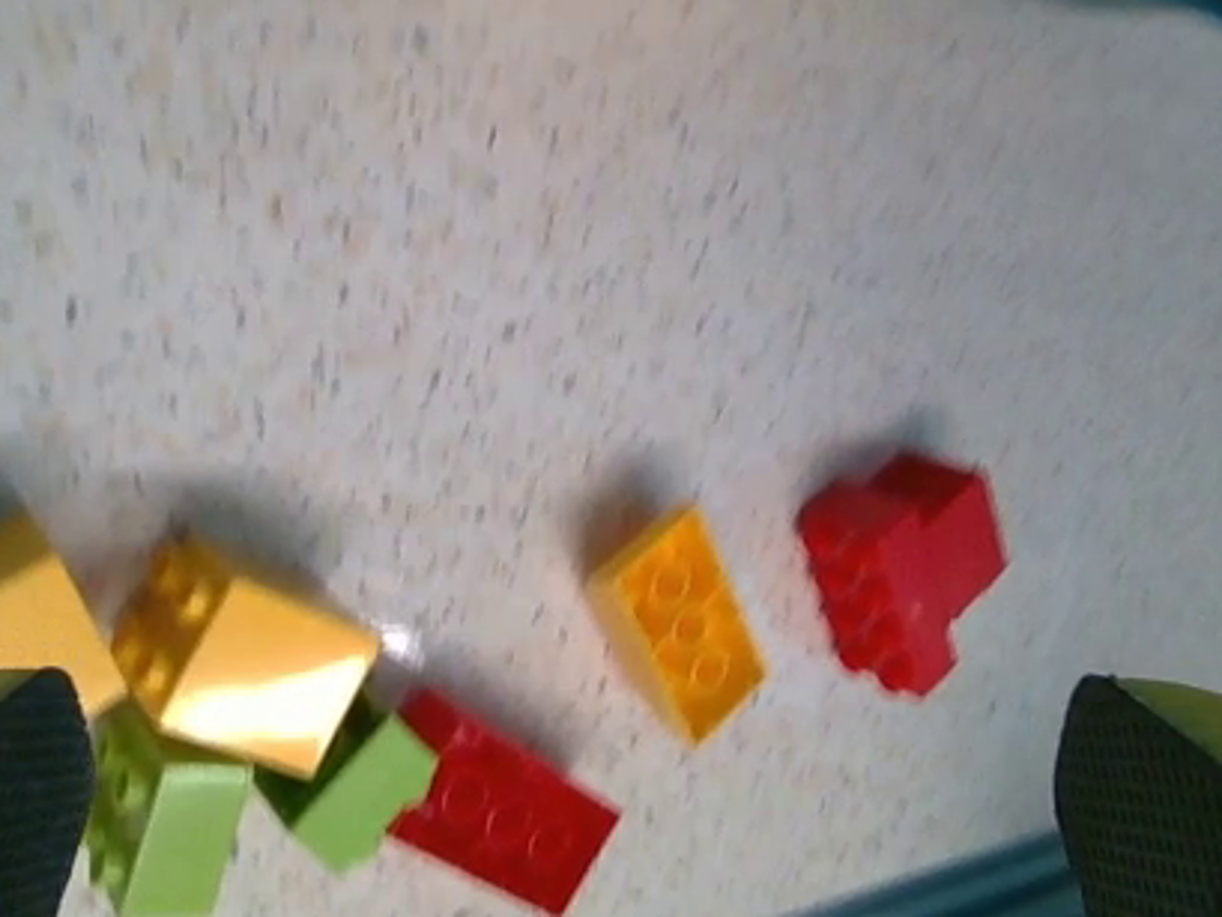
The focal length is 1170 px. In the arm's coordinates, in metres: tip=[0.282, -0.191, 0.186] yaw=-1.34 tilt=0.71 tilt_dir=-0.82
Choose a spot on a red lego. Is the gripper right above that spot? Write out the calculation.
Red lego: pixel (500, 816)
Spot straight below the gripper: (60, 379)
Error right in the image ≈ 0.090 m
Error up in the image ≈ -0.117 m
Image right, in the arm's axes = (cos(yaw), sin(yaw)) = (cos(-1.34), sin(-1.34)) = (0.229, -0.973)
Image up, in the arm's axes = (-sin(yaw), cos(yaw)) = (0.973, 0.229)
Move = error right × image right + error up × image up = 0.090 × (0.229, -0.973) + (-0.117) × (0.973, 0.229) = (-0.093, -0.114) m
Target = tip + move = (0.282, -0.191) + (-0.093, -0.114) = (0.189, -0.305) m
Length of the move = √((-0.093)² + (-0.114)²) = 0.147 m
Lined up (within 0.02 m)? 0.147 ≥ 0.02, so no
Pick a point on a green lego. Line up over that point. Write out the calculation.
Green lego: pixel (168, 807)
Spot straight below the gripper: (60, 379)
Error right in the image ≈ 0.008 m
Error up in the image ≈ -0.082 m
Image right, in the arm's axes = (cos(yaw), sin(yaw)) = (cos(-1.34), sin(-1.34)) = (0.229, -0.973)
Image up, in the arm's axes = (-sin(yaw), cos(yaw)) = (0.973, 0.229)
Move = error right × image right + error up × image up = 0.008 × (0.229, -0.973) + (-0.082) × (0.973, 0.229) = (-0.078, -0.027) m
Target = tip + move = (0.282, -0.191) + (-0.078, -0.027) = (0.204, -0.218) m
Length of the move = √((-0.078)² + (-0.027)²) = 0.083 m
Already lined up (within 0.02 m)? 0.083 ≥ 0.02, so no
